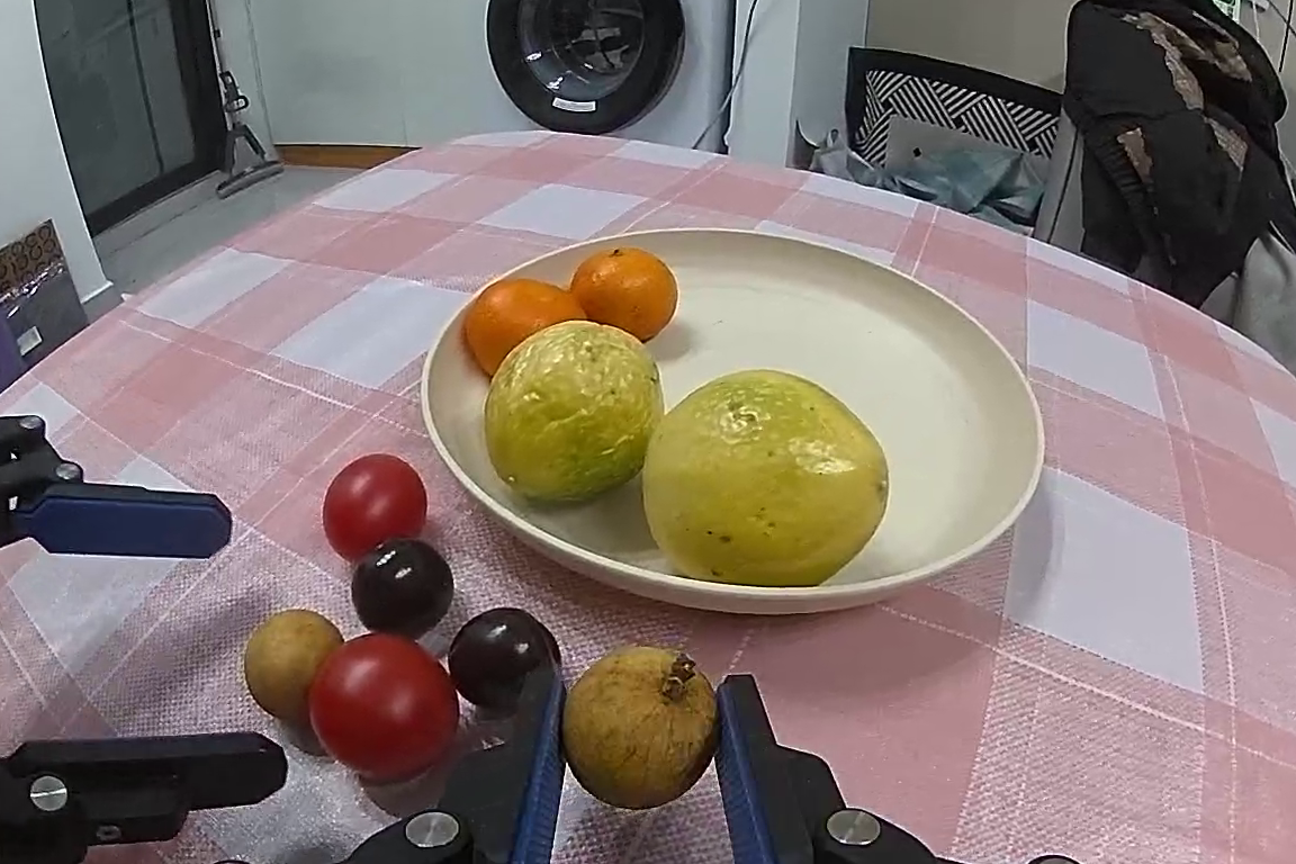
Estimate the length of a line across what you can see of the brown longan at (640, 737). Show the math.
Real size ~ 2.8 cm
Endpoints: (640, 646), (640, 810)
Size in pixels = 810 - 646 = 164 px
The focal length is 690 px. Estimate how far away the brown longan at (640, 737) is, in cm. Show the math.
Distance = focal length * real size / size in pixels = 690 * 2.8 / 164 = 11.8 cm
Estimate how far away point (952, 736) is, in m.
0.15
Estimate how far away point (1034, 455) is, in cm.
17.7
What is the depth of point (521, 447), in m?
0.17
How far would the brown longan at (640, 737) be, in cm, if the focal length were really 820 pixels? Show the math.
Distance = focal length * real size / size in pixels = 820 * 2.8 / 164 = 14.0 cm
